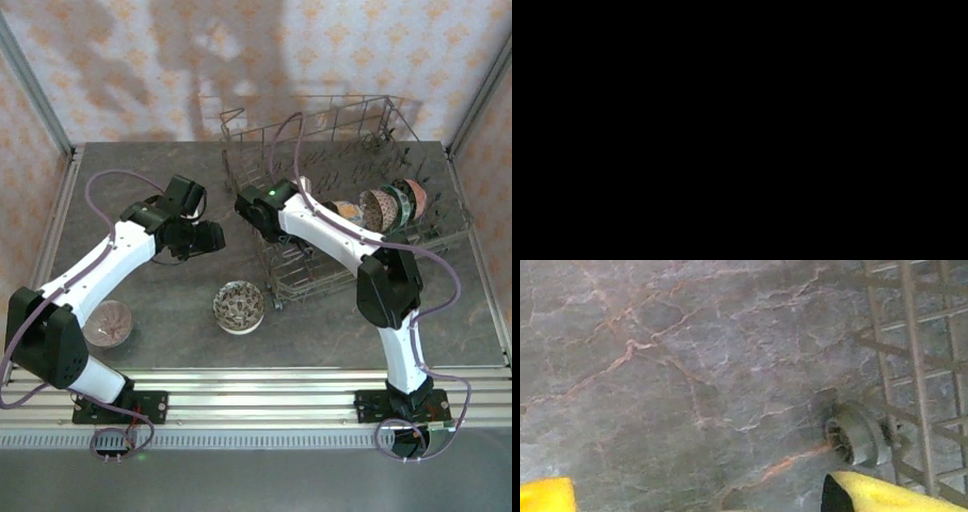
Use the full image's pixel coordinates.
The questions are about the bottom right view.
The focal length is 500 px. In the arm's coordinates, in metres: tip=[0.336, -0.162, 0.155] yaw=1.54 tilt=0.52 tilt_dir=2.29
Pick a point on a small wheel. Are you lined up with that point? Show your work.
Small wheel: at (855, 435)
Where the gripper would land: (580, 364)
Offset right in the picture ≈ 0.129 m
Offset up in the picture ≈ -0.043 m
Picture right, in the arm's axes = (cos(yaw), sin(yaw)) = (cos(1.54), sin(1.54)) = (0.031, 1.000)
Picture up, in the arm's axes = (-sin(yaw), cos(yaw)) = (-1.000, 0.031)
Move = offset right × picture right + offset up × picture up = 0.129 × (0.031, 1.000) + (-0.043) × (-1.000, 0.031) = (0.047, 0.128) m
New position = tip + move = (0.336, -0.162) + (0.047, 0.128) = (0.383, -0.034) m
Length of the move = √(0.047² + 0.128²) = 0.136 m
Lined up (within 0.02 m)? 0.136 ≥ 0.02, so no
